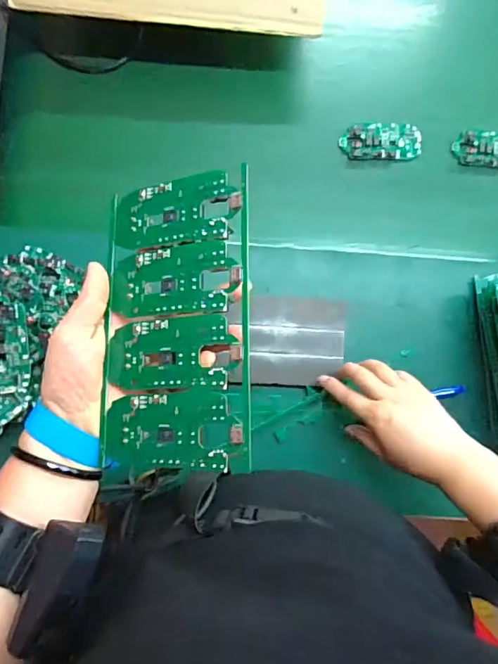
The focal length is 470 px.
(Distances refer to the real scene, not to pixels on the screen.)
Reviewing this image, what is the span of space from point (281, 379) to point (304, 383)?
0.088 ft

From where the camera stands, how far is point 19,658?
0.836ft

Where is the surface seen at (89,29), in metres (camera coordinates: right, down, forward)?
(-0.187, -0.355, 0.555)

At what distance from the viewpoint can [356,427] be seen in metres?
0.501

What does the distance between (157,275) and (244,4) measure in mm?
370

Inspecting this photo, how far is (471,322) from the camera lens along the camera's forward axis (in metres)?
0.545

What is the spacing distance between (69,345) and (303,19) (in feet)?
1.407

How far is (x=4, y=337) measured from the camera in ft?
1.534

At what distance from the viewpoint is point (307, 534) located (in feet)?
1.012

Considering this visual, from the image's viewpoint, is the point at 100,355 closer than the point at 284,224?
Yes

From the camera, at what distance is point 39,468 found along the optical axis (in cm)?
30.3

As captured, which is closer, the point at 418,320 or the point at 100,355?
the point at 100,355

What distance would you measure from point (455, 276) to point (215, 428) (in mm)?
402

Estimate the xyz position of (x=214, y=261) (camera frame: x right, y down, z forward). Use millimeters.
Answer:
(-22, -45, 299)

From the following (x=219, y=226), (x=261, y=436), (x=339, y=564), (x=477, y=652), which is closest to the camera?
(x=477, y=652)

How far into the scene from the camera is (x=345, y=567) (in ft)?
0.869

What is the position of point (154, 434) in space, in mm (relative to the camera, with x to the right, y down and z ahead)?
(-60, 64, 297)

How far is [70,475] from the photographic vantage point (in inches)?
11.94

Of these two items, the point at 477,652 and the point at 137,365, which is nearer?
the point at 477,652

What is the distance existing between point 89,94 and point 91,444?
464mm

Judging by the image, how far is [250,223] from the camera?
57.5cm

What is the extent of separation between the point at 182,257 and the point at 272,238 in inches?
10.96

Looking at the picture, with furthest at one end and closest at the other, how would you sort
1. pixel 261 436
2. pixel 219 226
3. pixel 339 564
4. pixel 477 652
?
pixel 261 436 → pixel 219 226 → pixel 339 564 → pixel 477 652
